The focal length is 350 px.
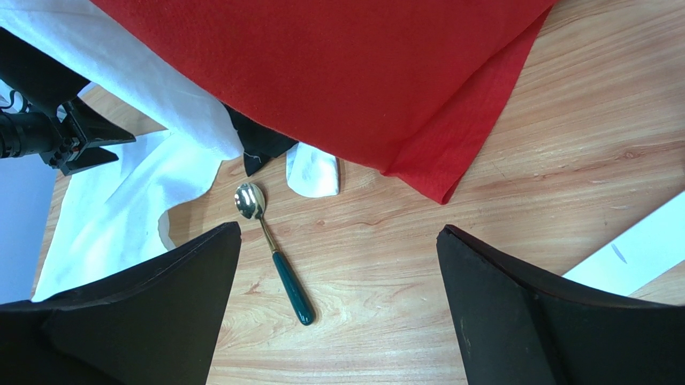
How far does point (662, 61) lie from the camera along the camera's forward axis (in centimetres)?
24.7

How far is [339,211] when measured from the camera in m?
0.355

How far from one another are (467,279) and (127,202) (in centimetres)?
60.8

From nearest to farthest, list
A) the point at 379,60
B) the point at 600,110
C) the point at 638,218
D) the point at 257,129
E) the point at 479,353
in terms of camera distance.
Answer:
the point at 479,353
the point at 379,60
the point at 638,218
the point at 600,110
the point at 257,129

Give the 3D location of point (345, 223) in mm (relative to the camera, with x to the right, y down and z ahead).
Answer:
(7, 33, 349)

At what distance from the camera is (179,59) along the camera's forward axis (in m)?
0.144

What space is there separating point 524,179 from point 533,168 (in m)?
0.012

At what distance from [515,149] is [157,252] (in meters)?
0.476

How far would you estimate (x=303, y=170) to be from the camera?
0.365 meters

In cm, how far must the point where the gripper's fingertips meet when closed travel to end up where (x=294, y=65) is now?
8.8

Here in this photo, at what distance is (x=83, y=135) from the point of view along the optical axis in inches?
19.08

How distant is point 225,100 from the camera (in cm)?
16.6

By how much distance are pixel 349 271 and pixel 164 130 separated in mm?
425

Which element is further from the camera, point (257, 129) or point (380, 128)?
point (257, 129)

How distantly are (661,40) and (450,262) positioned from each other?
266 mm

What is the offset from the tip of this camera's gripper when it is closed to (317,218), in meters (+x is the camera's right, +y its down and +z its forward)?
(-0.022, 0.012, 0.218)

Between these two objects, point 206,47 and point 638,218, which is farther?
point 638,218

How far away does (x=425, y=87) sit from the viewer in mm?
257

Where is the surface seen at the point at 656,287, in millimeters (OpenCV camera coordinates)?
(202, 61, 217)

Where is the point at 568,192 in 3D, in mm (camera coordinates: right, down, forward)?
(172, 1, 256)

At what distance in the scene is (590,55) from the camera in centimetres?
27.1

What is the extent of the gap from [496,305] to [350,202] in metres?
0.263

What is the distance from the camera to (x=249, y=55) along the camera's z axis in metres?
0.158

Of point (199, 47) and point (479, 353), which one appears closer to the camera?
point (479, 353)

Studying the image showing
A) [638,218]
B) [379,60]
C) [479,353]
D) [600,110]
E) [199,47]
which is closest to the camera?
[479,353]

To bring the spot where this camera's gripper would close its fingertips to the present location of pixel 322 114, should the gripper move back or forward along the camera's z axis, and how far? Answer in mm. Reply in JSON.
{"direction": "forward", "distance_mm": 58}

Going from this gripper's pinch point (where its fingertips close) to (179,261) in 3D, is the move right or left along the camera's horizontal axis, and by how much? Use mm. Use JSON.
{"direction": "left", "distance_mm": 45}
